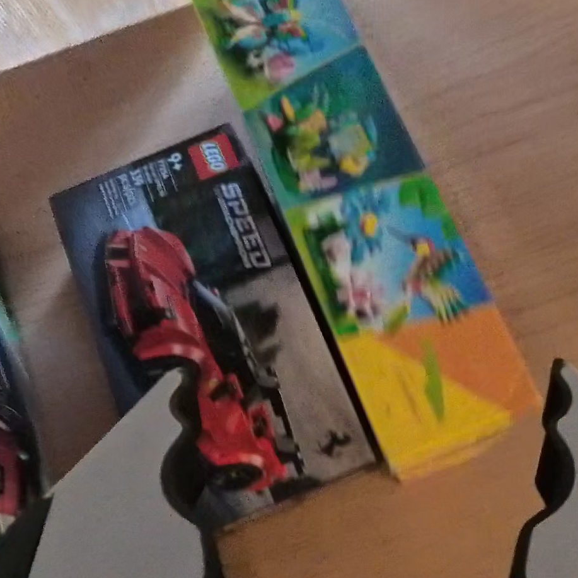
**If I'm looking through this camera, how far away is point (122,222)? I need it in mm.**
394 millimetres

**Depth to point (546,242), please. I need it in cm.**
38.3 centimetres

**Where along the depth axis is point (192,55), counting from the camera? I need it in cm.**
52.4 centimetres

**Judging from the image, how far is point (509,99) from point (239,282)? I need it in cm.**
27.6 centimetres

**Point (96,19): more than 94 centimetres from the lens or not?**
no

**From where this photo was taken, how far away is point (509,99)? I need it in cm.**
44.1 centimetres

